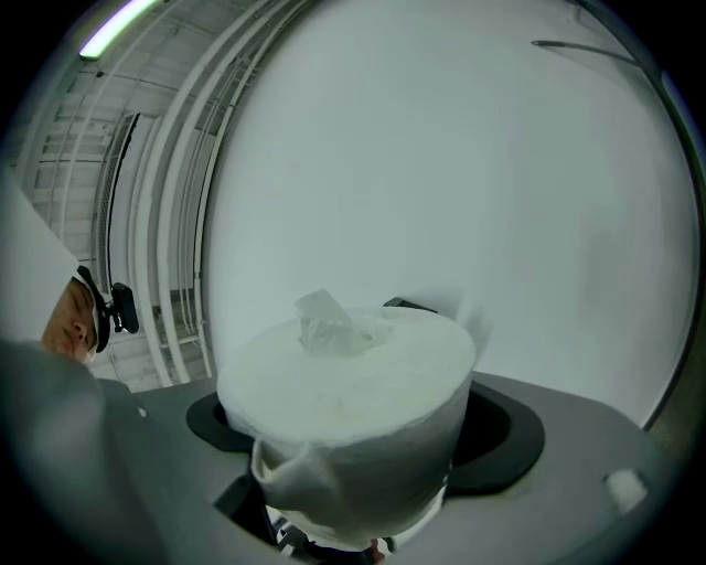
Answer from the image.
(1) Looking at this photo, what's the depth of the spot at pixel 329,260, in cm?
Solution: around 41.9 cm
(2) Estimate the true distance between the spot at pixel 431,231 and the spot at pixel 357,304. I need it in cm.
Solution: around 23.0 cm
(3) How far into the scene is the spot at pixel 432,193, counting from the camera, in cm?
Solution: around 29.4 cm
